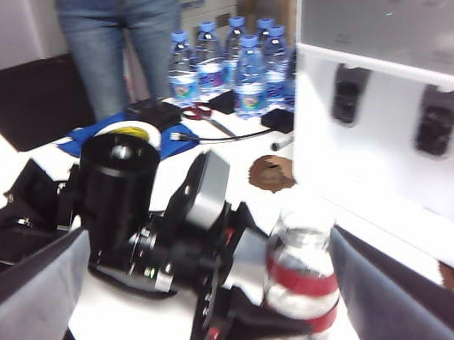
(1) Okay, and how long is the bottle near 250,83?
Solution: 16.0 centimeters.
